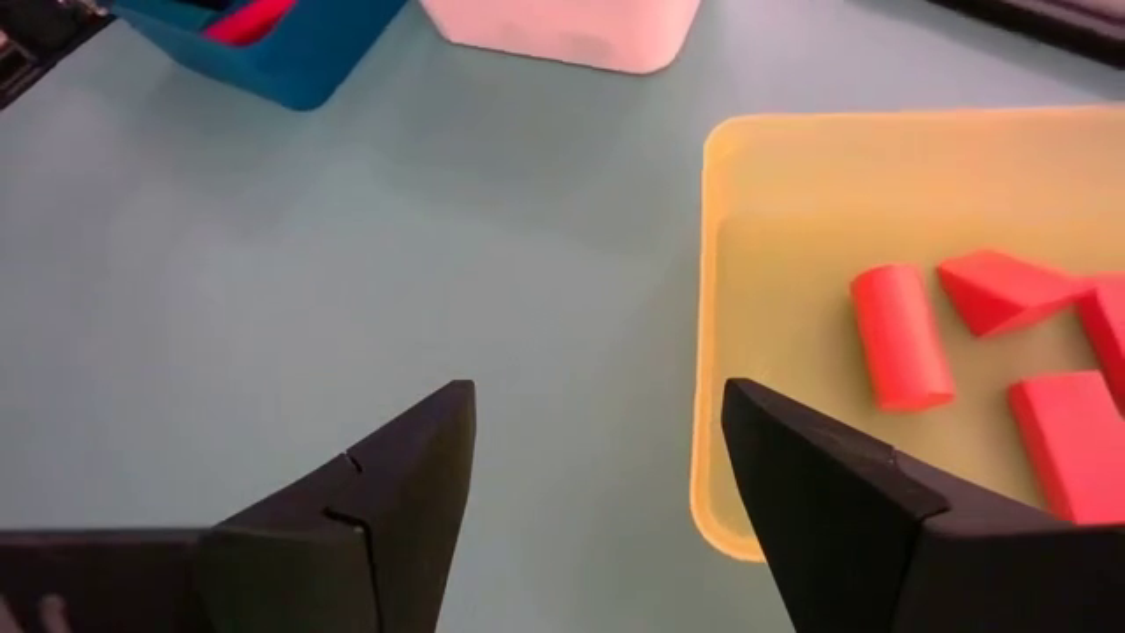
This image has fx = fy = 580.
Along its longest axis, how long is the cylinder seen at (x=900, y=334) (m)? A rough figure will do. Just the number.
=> 0.07
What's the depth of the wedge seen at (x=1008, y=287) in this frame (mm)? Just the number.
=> 249
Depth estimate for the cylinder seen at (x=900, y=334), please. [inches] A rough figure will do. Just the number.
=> 10
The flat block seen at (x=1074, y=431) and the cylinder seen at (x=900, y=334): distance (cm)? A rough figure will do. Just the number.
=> 7
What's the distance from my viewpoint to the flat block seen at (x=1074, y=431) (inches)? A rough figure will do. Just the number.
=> 9
